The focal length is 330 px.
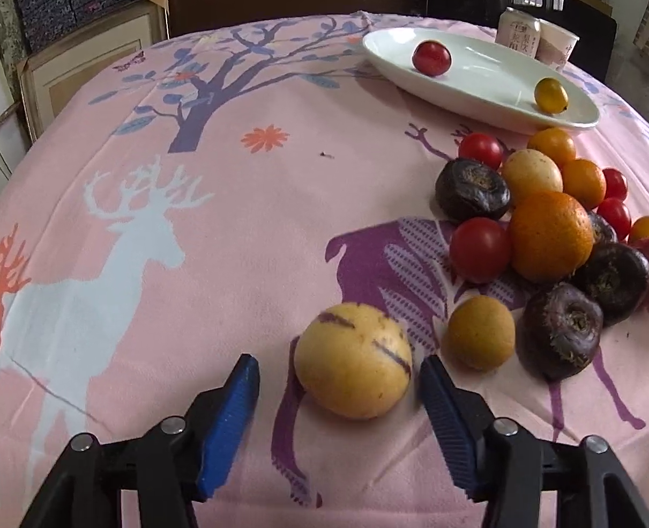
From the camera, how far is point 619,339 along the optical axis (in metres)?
0.119

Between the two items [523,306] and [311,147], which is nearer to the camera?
[523,306]

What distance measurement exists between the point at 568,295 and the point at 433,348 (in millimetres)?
66

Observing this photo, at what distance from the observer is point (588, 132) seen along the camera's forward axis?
0.251 metres

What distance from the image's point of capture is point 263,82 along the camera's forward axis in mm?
275

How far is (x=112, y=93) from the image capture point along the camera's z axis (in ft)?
1.003

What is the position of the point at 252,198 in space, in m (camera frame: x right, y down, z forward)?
(-0.040, -0.036, 0.178)

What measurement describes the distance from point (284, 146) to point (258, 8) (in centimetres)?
100.0

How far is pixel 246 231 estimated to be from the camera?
0.539 ft

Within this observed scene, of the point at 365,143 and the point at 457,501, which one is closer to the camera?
the point at 457,501

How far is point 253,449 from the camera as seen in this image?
0.337 ft

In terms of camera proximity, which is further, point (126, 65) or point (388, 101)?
point (126, 65)

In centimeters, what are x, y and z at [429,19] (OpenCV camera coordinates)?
(19.2, -47.3, 48.1)

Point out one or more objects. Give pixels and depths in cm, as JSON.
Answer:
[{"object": "striped yellow fruit", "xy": [354, 360], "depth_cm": 9.3}, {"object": "pink tablecloth", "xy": [236, 261], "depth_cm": 15.3}]

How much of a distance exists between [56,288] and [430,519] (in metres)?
0.209

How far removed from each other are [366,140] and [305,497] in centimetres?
20.3

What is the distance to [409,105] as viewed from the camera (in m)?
0.244

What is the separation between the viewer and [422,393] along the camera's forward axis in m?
0.112
